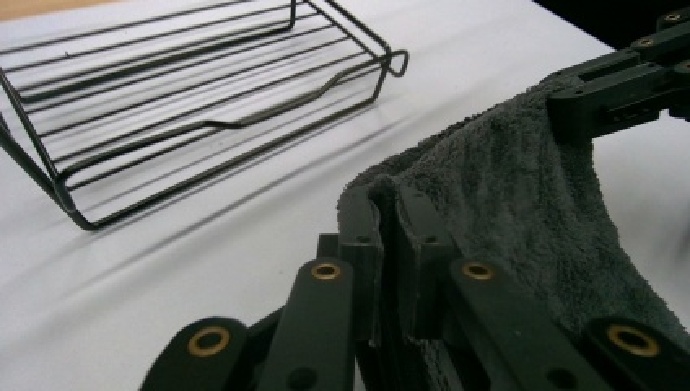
Prompt: Say the depth of the spot at pixel (121,354).
Response: Around 5.7 in.

Prompt: What's the depth of the spot at pixel (453,101) in this frame?
Response: Around 11.2 in.

Prompt: Please estimate how far the spot at pixel (90,180) lies from the spot at pixel (80,95).
Response: Around 2.8 in.

Prompt: the depth at the spot at pixel (314,160)?
Response: Around 8.8 in.

